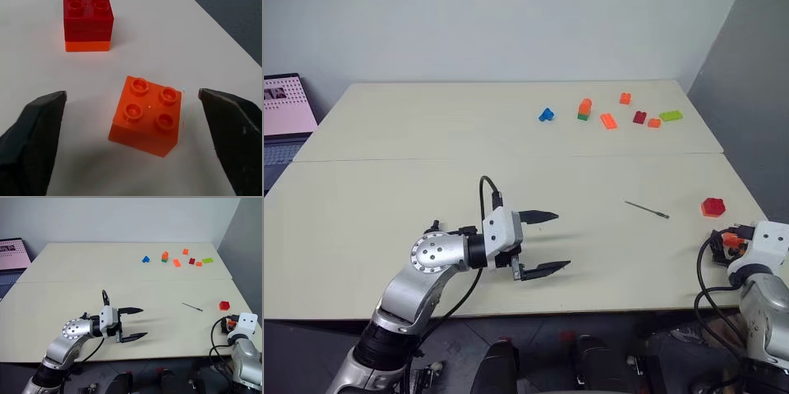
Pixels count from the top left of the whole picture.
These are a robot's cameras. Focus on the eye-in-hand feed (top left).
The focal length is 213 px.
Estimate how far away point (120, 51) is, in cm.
16.8
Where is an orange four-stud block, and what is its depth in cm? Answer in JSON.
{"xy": [146, 116], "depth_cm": 10.4}
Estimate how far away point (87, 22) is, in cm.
13.9
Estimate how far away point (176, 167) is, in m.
0.113
